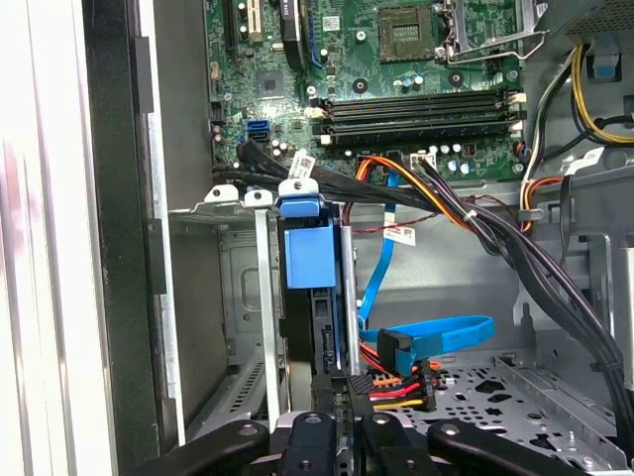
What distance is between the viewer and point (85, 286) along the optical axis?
1.124ft

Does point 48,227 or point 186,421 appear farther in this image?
point 48,227

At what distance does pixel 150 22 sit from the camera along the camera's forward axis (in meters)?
0.165

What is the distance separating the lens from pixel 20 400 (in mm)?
348

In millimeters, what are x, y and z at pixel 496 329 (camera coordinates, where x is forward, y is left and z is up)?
(327, -153, -73)

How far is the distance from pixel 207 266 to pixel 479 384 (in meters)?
0.219

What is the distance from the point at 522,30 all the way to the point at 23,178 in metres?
0.430

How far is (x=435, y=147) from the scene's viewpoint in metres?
0.298

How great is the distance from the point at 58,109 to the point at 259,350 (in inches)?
10.77

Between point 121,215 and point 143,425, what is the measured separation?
0.286 feet

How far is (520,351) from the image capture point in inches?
12.77

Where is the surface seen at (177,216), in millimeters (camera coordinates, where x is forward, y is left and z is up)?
(197, 69, 13)

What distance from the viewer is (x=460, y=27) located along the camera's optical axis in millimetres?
300

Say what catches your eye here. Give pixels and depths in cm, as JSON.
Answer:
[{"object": "disk", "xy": [308, 258], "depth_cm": 17.3}, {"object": "power plug", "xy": [428, 388], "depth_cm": 17.9}]

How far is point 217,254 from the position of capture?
1.058 ft

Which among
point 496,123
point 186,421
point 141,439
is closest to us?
point 141,439

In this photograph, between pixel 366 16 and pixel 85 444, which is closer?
pixel 366 16

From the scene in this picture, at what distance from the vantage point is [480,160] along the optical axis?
30.7cm
